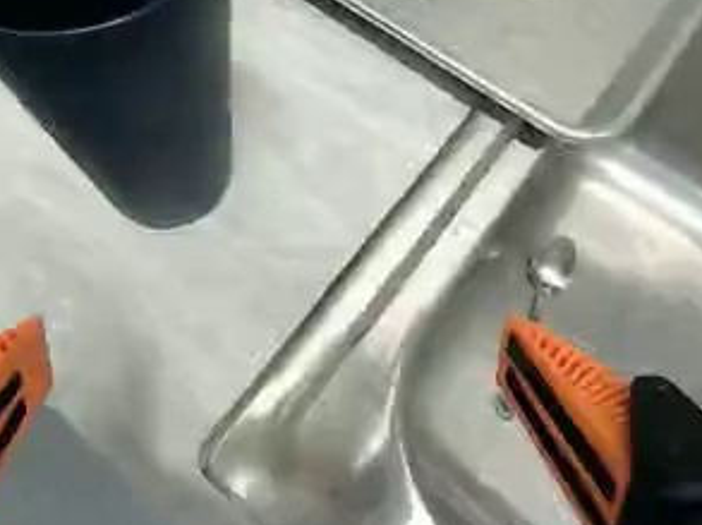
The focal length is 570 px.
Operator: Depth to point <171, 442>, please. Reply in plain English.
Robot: The camera's distance to point <171, 442> comes out to 254 millimeters.
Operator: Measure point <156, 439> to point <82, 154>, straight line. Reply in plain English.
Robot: As the crow flies, point <156, 439> to point <82, 154> is 132 millimeters.
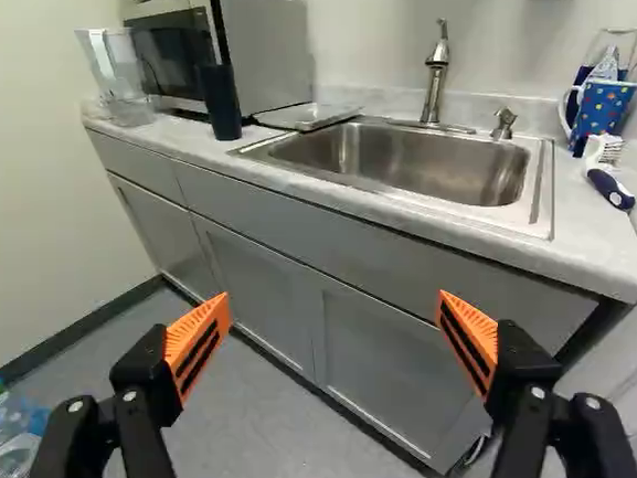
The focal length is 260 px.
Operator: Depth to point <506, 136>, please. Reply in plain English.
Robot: The camera's distance to point <506, 136> comes out to 632 millimeters.
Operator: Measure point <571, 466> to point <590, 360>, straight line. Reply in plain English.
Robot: As the crow flies, point <571, 466> to point <590, 360> is 323 millimeters.
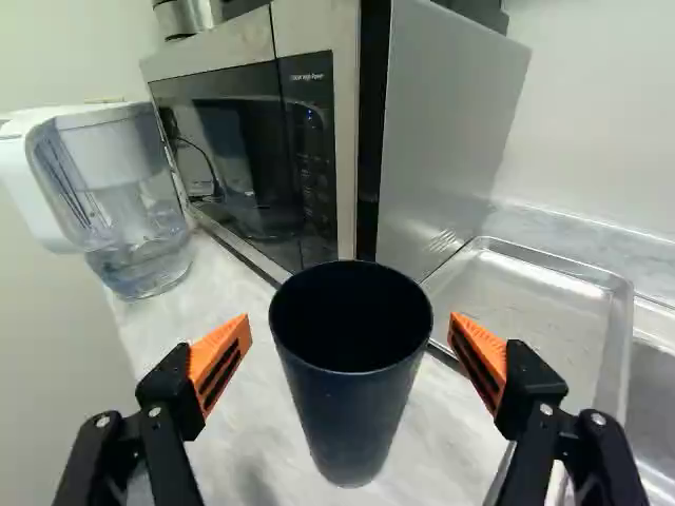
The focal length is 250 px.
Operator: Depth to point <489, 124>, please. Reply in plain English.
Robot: The camera's distance to point <489, 124> comes out to 328 millimeters.
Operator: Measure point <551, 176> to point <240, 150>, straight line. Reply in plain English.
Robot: As the crow flies, point <551, 176> to point <240, 150> is 502 millimeters.
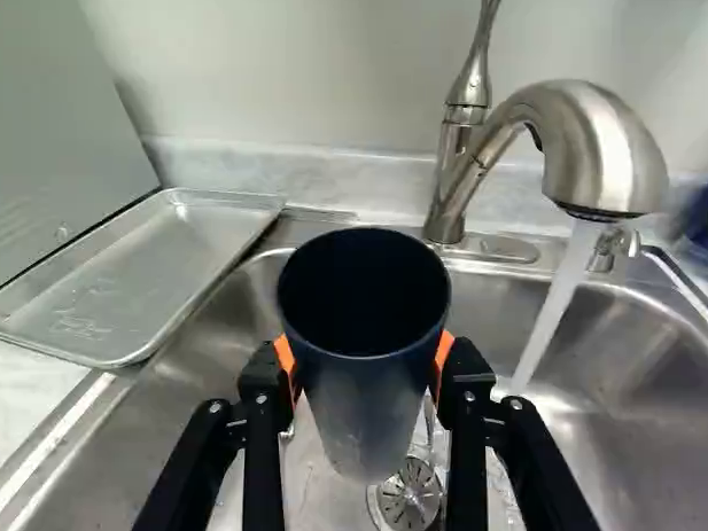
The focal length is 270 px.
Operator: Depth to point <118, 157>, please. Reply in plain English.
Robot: The camera's distance to point <118, 157> comes out to 410 millimeters.
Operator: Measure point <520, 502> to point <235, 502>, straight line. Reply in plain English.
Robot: As the crow flies, point <520, 502> to point <235, 502> is 359 millimeters.
